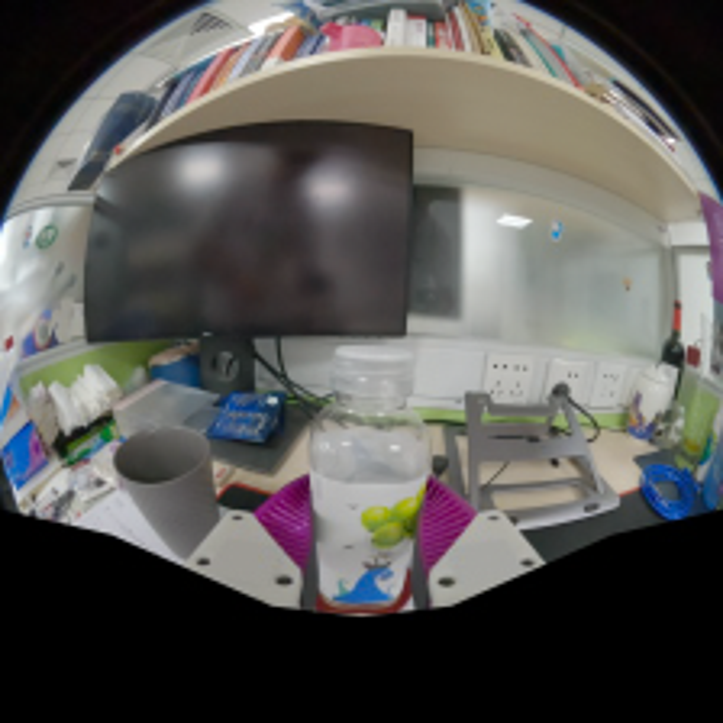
the big dark monitor at <256, 227> distance from lens (m): 0.33
the white cap at <372, 366> distance from lens (m): 0.11
the grey metal rack at <534, 453> distance from lens (m): 0.28
